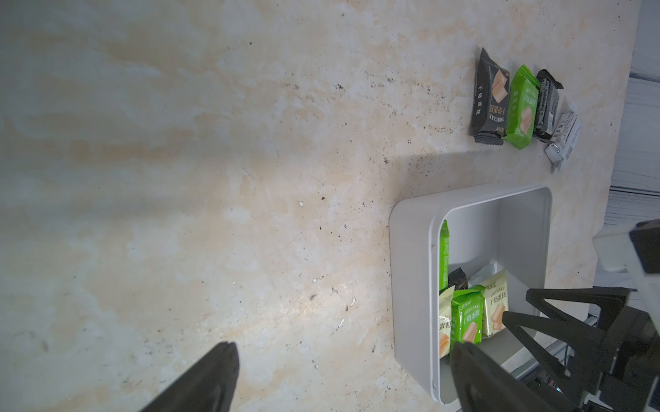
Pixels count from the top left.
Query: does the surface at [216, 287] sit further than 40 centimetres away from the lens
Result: no
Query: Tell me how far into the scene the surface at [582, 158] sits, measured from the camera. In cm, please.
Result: approx. 41.5 centimetres
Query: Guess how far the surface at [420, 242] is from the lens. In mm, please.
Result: approx. 195 millimetres
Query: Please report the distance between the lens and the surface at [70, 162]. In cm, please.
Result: approx. 12.5 centimetres
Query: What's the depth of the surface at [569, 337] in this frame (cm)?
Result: approx. 18.3 centimetres
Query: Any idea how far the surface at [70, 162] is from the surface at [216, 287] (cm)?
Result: approx. 10.5 centimetres
